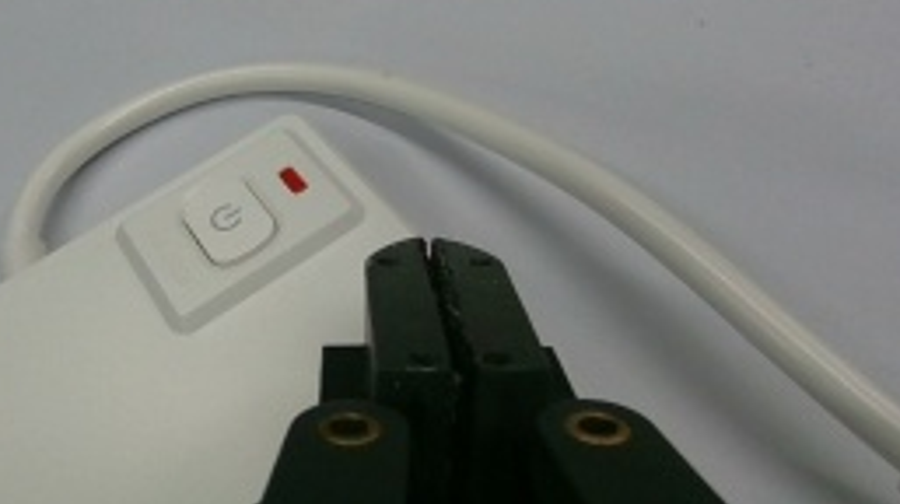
The estimated width of the power button is 0.012 m.
The estimated depth of the power button from the camera is 0.134 m.
